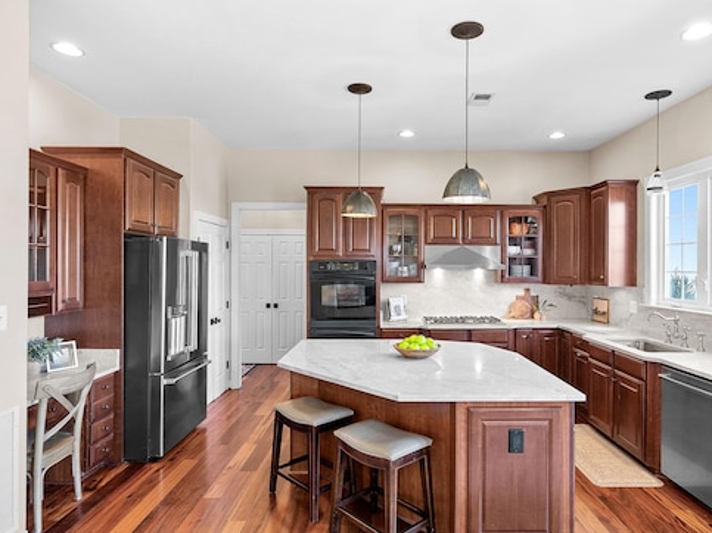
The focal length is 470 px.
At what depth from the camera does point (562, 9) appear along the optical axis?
256cm

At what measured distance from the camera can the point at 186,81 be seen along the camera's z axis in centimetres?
369

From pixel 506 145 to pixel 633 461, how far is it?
137 inches

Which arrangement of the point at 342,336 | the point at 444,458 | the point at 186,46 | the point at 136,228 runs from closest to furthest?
the point at 444,458 → the point at 186,46 → the point at 136,228 → the point at 342,336

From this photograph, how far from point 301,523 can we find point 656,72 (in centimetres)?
383

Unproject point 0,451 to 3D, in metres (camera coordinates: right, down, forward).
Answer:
(-1.67, 0.88, 2.28)

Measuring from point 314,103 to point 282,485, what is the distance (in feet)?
9.96

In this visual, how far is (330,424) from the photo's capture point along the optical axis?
2.72 metres

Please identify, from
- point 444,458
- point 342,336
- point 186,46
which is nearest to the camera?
point 444,458

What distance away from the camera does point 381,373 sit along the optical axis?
8.68ft

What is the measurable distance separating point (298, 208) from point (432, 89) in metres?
2.39

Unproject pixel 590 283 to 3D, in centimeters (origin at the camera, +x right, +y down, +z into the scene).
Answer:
(250, 18, 492)

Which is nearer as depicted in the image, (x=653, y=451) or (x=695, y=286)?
(x=653, y=451)

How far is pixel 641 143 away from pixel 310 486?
4.29 metres

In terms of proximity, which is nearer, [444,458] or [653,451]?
[444,458]

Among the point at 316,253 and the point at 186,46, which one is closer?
the point at 186,46

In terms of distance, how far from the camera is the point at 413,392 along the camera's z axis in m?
2.22

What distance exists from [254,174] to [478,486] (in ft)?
14.7

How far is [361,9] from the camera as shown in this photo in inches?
104

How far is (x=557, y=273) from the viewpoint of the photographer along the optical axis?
5168mm

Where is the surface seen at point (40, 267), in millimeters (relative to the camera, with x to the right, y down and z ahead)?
(-1994, 8, 3077)

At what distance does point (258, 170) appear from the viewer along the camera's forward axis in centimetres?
570

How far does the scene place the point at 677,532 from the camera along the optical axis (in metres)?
2.50
